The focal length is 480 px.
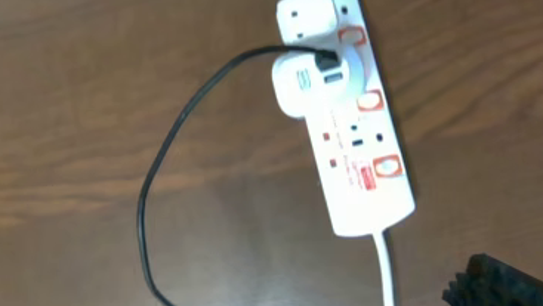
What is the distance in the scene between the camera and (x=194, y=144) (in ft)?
1.471

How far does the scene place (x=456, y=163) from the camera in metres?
0.414

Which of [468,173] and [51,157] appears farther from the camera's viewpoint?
[51,157]

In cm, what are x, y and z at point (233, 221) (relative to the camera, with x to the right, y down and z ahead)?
(-3.6, 6.2, 43.9)

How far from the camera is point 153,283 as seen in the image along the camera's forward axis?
0.443 meters

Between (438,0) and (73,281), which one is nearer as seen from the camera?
(438,0)

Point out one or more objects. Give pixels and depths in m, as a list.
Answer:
- socket (360,139): 0.400 m

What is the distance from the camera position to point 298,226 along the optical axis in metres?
0.429

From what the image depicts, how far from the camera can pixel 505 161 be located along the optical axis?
409 millimetres

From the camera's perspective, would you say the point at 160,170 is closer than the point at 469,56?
No

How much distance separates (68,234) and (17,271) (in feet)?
0.244

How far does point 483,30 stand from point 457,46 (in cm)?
2.3

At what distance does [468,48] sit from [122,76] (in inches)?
12.33

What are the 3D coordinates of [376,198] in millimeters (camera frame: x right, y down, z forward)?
(81, 36, 397)

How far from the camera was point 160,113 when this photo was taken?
0.456m

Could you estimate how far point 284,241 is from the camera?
43.1cm

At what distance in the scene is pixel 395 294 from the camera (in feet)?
1.364

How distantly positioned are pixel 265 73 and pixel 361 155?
0.378 feet
